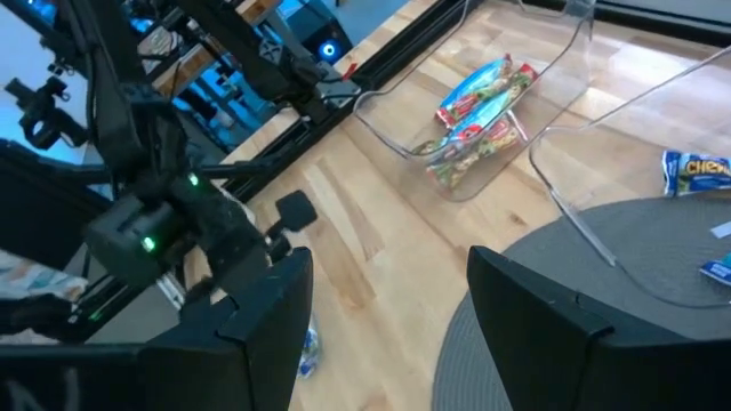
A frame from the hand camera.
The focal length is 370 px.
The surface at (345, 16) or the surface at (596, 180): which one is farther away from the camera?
The surface at (345, 16)
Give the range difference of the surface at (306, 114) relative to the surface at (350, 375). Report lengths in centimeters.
25.4 centimetres
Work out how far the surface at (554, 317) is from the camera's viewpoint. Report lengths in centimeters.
6.6 centimetres
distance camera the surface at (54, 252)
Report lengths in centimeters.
299.8 centimetres
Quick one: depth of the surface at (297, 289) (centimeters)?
8.8 centimetres
